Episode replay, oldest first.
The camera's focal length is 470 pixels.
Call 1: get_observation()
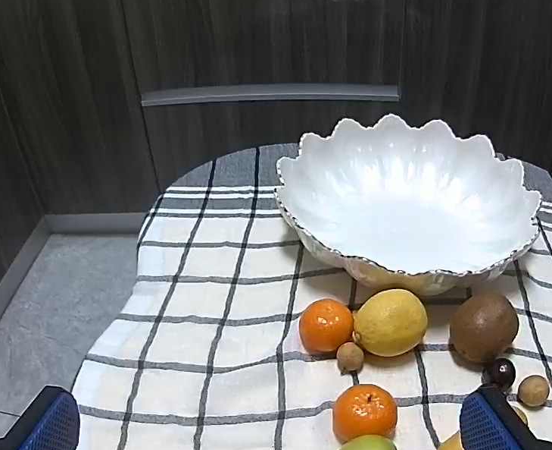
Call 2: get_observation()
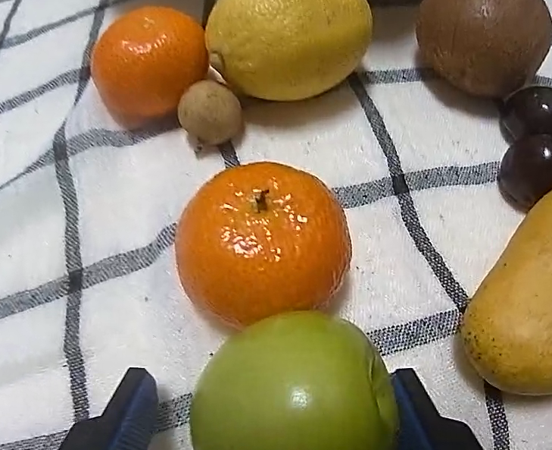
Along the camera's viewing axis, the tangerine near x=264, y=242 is 0.111 m out.
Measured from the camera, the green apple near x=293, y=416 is 0.082 m away.
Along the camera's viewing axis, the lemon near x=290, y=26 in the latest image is 0.141 m out.
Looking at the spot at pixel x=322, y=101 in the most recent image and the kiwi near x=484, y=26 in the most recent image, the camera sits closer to the kiwi near x=484, y=26 in the most recent image.
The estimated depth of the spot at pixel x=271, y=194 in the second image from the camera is 0.115 m.
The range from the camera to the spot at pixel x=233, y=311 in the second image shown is 0.114 m.
